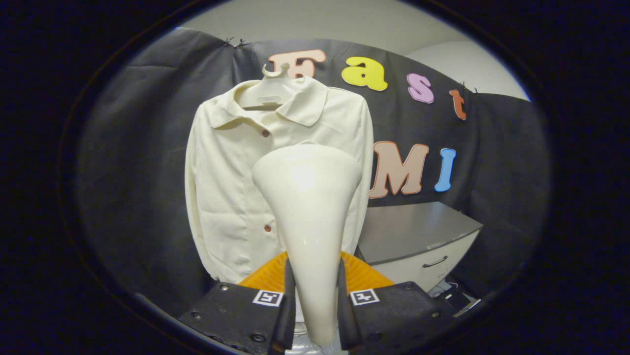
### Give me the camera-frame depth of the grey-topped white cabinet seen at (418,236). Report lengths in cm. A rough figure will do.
About 38 cm

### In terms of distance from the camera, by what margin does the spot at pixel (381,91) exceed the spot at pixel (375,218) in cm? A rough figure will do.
About 9 cm

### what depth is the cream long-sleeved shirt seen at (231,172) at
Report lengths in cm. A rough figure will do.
About 28 cm

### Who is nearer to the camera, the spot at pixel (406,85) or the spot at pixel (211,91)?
The spot at pixel (211,91)

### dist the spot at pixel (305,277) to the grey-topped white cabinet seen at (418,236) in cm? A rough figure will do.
About 43 cm

